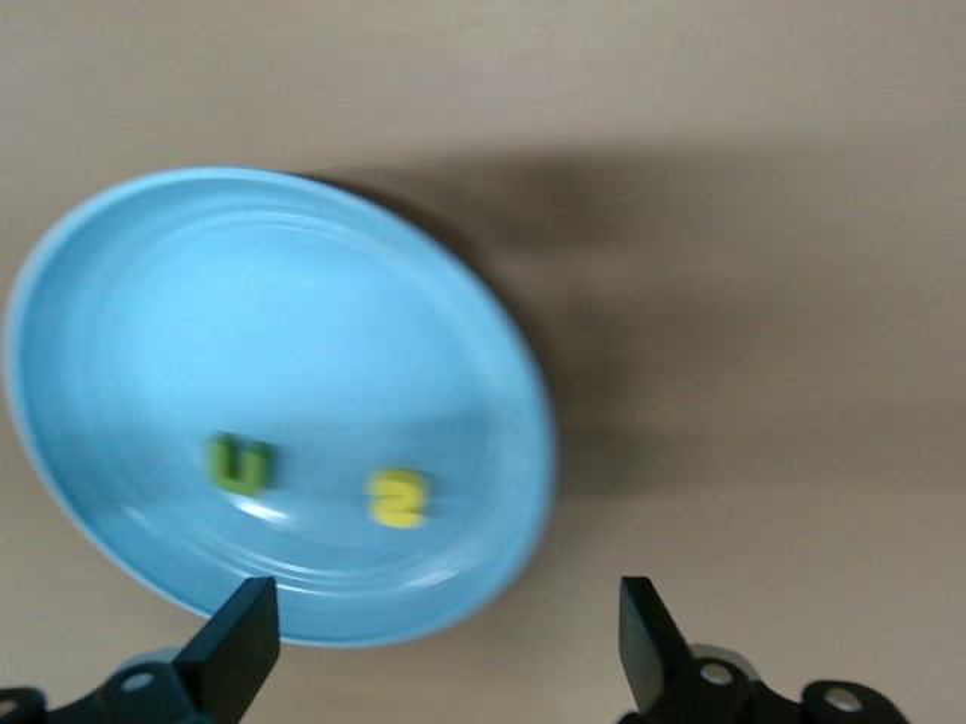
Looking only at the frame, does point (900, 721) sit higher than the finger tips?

no

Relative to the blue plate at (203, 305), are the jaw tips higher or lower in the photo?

lower

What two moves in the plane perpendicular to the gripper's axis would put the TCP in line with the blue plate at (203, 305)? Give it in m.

0.091 metres left, then 0.081 metres up

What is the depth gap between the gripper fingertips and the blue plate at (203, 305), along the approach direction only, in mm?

50 millimetres

